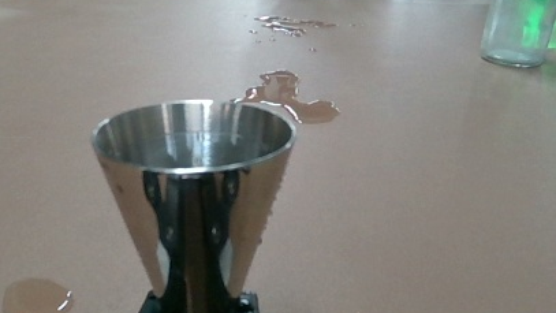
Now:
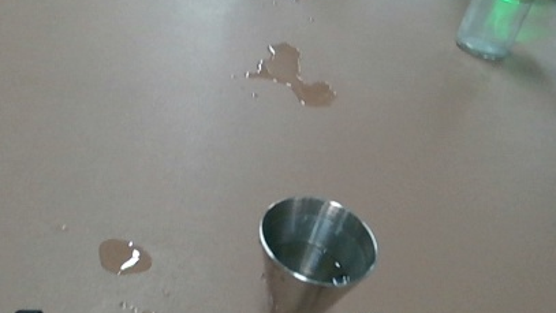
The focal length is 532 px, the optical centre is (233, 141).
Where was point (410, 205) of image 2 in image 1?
[438, 217]
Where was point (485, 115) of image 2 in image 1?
[526, 118]
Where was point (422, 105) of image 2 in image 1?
[446, 114]
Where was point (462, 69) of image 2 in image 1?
[491, 78]
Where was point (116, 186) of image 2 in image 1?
[51, 219]
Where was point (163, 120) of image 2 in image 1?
hidden
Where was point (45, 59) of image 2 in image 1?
[3, 103]
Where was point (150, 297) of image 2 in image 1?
out of view
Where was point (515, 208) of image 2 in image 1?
out of view
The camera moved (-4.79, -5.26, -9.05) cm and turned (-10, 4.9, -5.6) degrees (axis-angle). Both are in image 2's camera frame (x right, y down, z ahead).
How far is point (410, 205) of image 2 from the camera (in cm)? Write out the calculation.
In image 1: (438, 217)
Lens distortion: small
With the camera's turn undone = (438, 217) rotated by (10, -4.9, 5.6) degrees = (382, 140)
Parallax in y = 140 - 205 = -65 px
Pixels from centre = 140 - 141 = -1 px
Depth = (focal length · move down - pixels from centre · move ahead) / parallax = (532 · (-5.26) - (-1) · (-9.05)) / (-65) = (-2798.32 - 9.05) / (-65) = -2807.37 / (-65) = 43.2 cm
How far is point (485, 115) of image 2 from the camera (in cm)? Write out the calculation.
In image 1: (526, 118)
Lens distortion: small
With the camera's turn undone = (526, 118) rotated by (10, -4.9, 5.6) degrees = (479, 53)
Parallax in y = 53 - 115 = -62 px
Pixels from centre = 53 - 141 = -88 px
Depth = (focal length · move down - pixels from centre · move ahead) / parallax = (532 · (-5.26) - (-88) · (-9.05)) / (-62) = (-2798.32 - 796.4) / (-62) = -3594.72 / (-62) = 58.0 cm
